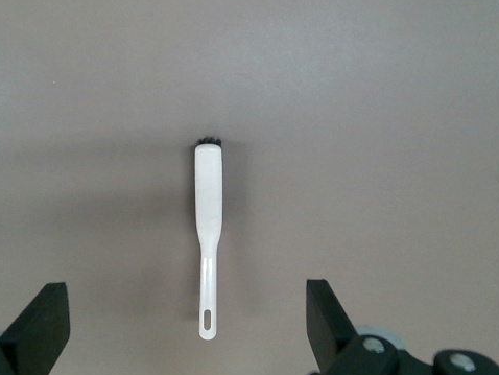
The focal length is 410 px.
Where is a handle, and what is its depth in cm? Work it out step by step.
Location: (208, 263)
Endpoints: (208, 257), (208, 340)
Span in the image = 340 − 257 = 83 px
True span ≈ 11.5 cm
Distance from the camera = focal length × true span / span in the image = 410 × 11.5 / 83 = 56.8 cm
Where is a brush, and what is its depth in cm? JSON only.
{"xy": [208, 149], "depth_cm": 57.8}
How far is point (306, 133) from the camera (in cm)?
61.3
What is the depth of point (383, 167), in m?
0.615
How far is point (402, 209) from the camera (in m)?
0.622
